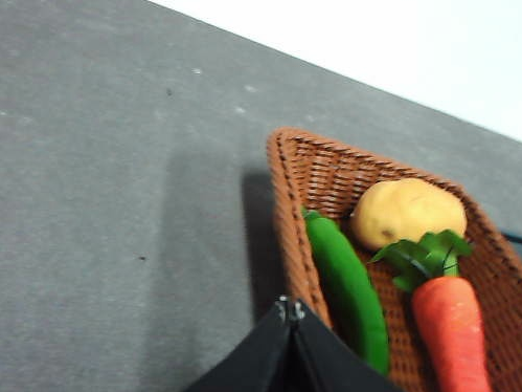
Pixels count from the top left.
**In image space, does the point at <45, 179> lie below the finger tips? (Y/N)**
N

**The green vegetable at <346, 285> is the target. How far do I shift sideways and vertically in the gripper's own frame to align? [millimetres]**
right 34 millimetres, then down 68 millimetres

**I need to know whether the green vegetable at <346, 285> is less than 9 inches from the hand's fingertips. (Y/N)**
Y

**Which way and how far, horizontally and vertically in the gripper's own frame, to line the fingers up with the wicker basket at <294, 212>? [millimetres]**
right 2 millimetres, then down 23 millimetres

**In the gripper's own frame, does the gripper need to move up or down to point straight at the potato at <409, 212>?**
down

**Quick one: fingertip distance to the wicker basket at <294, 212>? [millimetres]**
151 millimetres

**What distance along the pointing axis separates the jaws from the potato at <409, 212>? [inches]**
8.3 inches

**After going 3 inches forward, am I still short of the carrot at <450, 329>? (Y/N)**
Y

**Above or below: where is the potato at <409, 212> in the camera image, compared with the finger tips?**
above

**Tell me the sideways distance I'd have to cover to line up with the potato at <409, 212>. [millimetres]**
right 86 millimetres

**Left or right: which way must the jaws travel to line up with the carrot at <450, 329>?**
right

